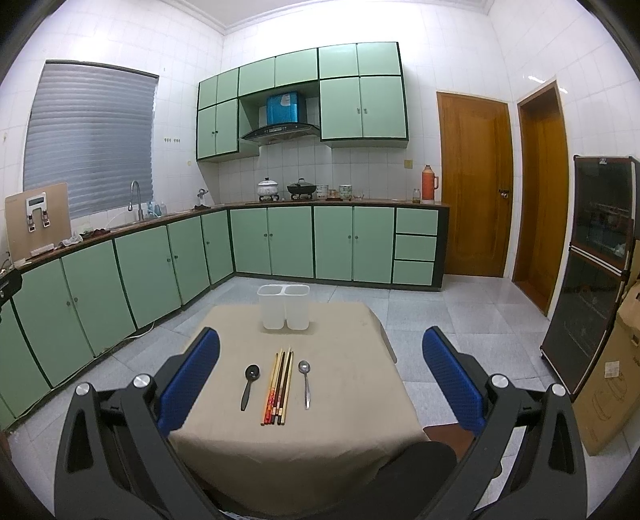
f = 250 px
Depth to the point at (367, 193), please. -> About 8 ft.
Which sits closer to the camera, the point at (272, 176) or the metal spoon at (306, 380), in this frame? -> The metal spoon at (306, 380).
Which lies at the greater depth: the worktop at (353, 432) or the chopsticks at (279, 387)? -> The chopsticks.
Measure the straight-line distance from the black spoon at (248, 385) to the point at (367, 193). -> About 8 ft.
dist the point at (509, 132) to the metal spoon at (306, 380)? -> About 10 ft.
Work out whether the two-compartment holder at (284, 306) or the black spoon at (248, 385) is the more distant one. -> The two-compartment holder.
